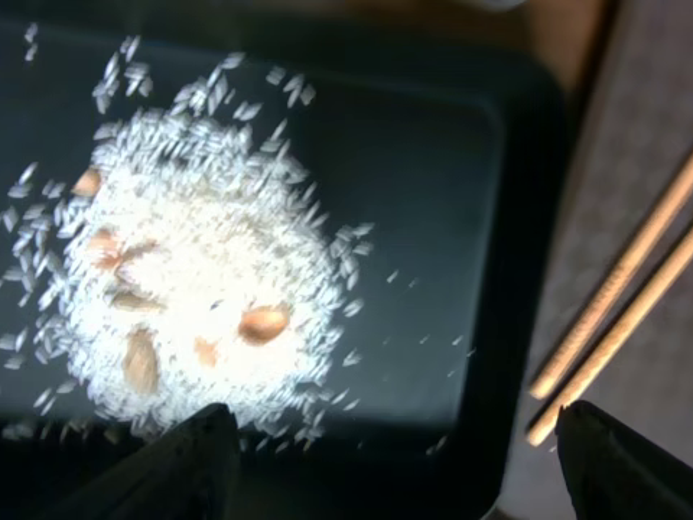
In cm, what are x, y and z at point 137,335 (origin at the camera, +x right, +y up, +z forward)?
(-8.5, -3.1, 20.1)

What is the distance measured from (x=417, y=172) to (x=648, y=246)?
11.6 cm

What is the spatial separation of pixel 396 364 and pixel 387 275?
0.042 m

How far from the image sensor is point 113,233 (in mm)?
194

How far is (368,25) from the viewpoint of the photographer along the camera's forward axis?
0.494 ft

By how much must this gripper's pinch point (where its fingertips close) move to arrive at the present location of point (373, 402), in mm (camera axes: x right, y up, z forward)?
(4, -31, 120)

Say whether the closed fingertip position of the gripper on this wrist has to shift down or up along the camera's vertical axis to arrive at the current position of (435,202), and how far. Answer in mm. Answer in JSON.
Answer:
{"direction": "up", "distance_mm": 58}

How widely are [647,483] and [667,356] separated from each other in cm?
19.5

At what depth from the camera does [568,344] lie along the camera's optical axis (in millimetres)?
214

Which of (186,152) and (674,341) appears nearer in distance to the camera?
(186,152)

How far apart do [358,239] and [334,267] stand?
16mm

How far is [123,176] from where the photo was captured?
191 millimetres

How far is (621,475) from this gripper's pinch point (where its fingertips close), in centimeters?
4.3

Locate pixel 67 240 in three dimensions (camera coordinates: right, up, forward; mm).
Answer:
(-109, 8, 195)

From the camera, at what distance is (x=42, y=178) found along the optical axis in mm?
192

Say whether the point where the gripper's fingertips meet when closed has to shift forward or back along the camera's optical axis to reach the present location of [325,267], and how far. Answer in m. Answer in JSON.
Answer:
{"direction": "forward", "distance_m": 0.106}

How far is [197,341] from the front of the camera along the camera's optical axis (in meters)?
0.202

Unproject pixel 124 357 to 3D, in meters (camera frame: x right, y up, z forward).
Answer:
(-0.091, -0.040, 0.204)

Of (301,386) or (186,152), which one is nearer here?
(186,152)

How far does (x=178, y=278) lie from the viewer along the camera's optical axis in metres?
0.196

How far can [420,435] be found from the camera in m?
0.220

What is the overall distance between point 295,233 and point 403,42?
0.276ft

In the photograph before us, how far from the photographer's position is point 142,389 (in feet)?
0.681

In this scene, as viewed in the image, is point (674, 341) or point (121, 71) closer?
point (121, 71)

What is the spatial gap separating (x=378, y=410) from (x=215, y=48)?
166 mm
